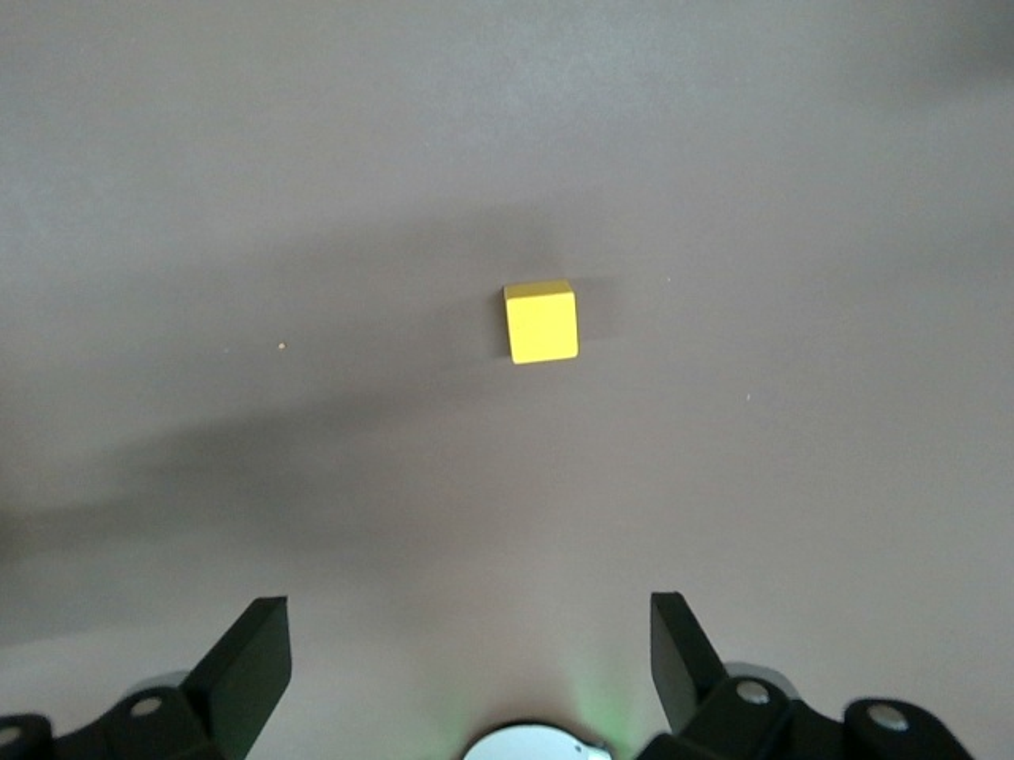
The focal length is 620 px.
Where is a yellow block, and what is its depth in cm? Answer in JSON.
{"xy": [541, 307], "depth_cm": 44.4}
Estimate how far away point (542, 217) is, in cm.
46.1
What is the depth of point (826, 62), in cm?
42.8
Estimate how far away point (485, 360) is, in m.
0.50
